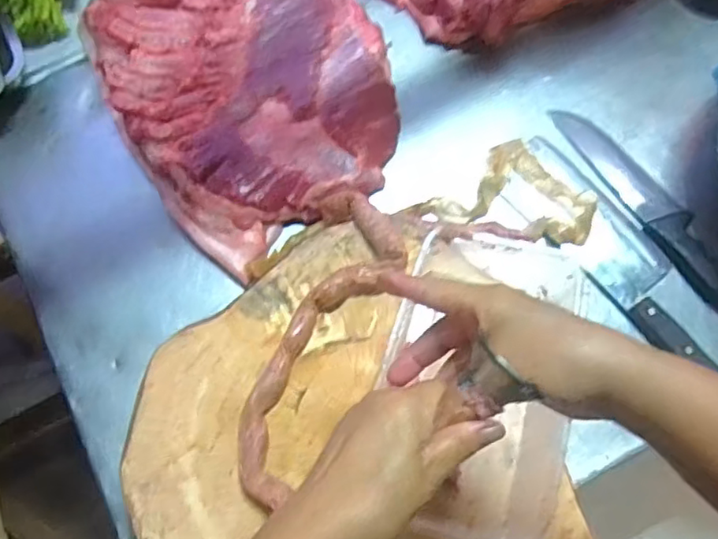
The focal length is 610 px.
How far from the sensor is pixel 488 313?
0.355 metres

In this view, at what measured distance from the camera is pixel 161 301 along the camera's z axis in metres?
0.700

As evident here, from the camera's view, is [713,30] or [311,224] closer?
[311,224]

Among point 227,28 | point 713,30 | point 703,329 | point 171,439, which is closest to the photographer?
point 171,439

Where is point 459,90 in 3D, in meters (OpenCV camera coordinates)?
(0.127, -0.227, 0.792)

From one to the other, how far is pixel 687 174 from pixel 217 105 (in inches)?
21.82

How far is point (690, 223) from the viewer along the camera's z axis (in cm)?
71.4

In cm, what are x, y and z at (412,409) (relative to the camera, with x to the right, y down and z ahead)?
(3.0, 7.9, 34.0)

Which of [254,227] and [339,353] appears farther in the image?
[254,227]

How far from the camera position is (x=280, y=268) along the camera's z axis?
2.014ft

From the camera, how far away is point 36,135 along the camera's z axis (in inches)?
30.02

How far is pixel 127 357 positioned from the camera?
67.7 cm

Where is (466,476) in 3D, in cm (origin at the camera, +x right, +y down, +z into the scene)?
(9.6, 18.6, 54.4)

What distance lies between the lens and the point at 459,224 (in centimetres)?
72.0

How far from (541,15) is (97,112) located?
0.581m

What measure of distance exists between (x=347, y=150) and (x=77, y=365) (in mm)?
397

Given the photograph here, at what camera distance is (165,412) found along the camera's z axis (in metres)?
0.551

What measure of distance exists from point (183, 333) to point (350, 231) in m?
0.198

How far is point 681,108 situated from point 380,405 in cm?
63.8

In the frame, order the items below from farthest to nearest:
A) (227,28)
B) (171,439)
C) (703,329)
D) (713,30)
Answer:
(713,30) → (227,28) → (703,329) → (171,439)

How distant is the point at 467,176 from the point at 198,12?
39.1 centimetres

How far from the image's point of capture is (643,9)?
2.726 ft
